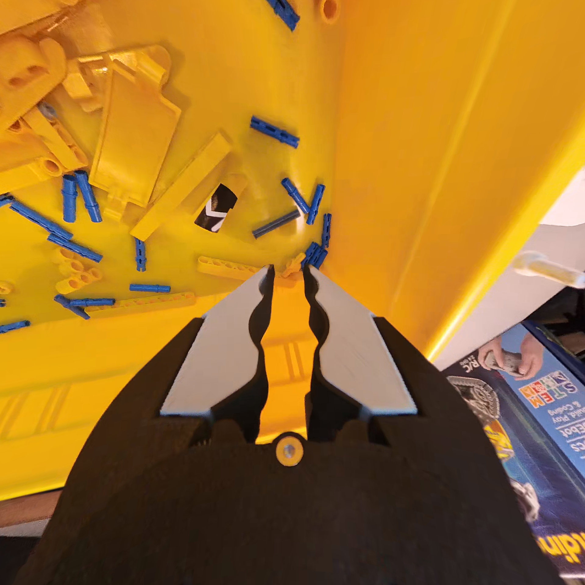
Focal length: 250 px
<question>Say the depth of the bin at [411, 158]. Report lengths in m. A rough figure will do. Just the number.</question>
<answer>0.08</answer>
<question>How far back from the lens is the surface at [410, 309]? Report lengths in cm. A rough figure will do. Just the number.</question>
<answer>10</answer>
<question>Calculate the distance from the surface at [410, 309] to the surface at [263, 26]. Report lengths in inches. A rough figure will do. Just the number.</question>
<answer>5</answer>
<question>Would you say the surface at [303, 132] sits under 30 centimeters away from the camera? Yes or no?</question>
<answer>Yes.</answer>
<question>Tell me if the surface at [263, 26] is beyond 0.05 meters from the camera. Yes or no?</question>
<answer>Yes.</answer>
